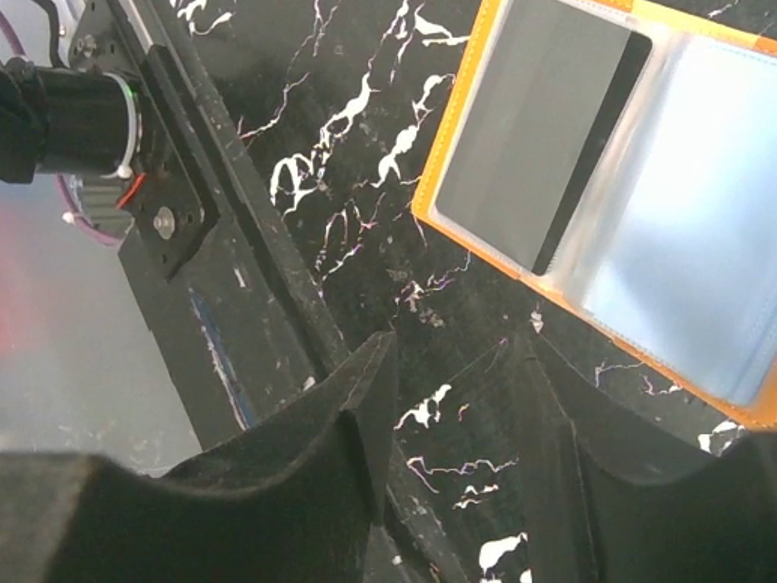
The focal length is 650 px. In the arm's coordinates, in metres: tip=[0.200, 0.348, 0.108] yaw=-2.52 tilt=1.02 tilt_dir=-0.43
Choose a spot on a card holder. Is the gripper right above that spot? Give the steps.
Card holder: at (675, 163)
Where the gripper would land: (604, 311)
Gap right in the image ~ 0.024 m
Gap up in the image ~ 0.046 m
Image right, in the arm's axes = (cos(yaw), sin(yaw)) = (cos(-2.52), sin(-2.52)) = (-0.813, -0.582)
Image up, in the arm's axes = (-sin(yaw), cos(yaw)) = (0.582, -0.813)
Move = gap right * image right + gap up * image up = 0.024 * (-0.813, -0.582) + 0.046 * (0.582, -0.813) = (0.007, -0.051) m
Goal = tip + move = (0.200, 0.348) + (0.007, -0.051) = (0.207, 0.297) m
Distance to move = sqrt(0.007**2 + (-0.051)**2) = 0.051 m
Lined up (within 0.02 m)? 0.051 >= 0.02, so no
